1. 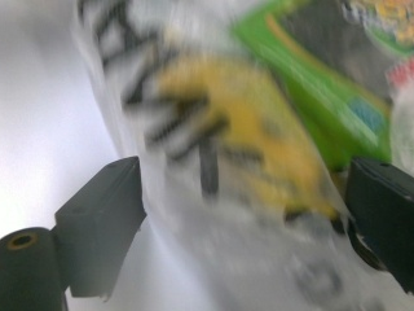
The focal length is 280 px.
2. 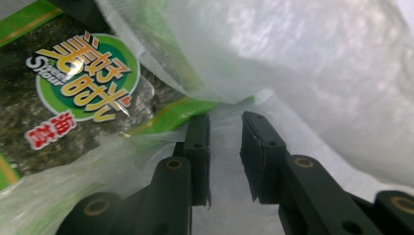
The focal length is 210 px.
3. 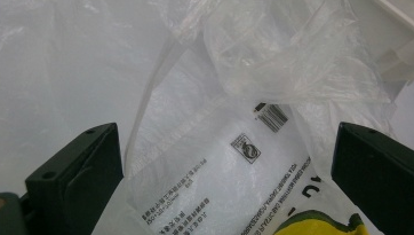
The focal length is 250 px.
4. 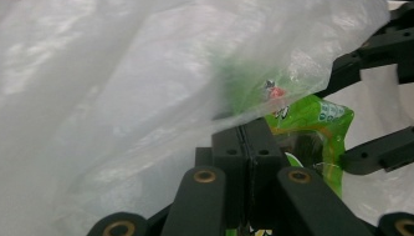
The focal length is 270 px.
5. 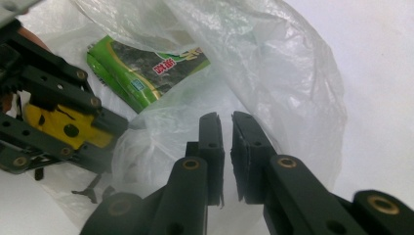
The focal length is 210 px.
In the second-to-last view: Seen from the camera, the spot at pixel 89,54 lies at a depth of 19.5 centimeters.
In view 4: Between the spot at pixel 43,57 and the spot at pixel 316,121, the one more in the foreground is the spot at pixel 316,121.
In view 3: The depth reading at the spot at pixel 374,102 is 14.9 centimeters.
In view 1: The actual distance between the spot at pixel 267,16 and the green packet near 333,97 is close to 4.8 centimeters.
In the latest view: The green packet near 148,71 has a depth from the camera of 19.1 centimeters.
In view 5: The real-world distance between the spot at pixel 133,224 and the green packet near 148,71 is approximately 16.0 centimeters.
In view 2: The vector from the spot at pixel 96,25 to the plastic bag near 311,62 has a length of 13.4 centimeters.
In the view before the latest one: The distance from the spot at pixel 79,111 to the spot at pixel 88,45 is 5.5 centimeters.
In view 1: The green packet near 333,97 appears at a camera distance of 10.5 centimeters.
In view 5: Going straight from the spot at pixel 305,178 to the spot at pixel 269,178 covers 1.2 centimeters.
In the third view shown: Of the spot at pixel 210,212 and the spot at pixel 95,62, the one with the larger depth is the spot at pixel 95,62.
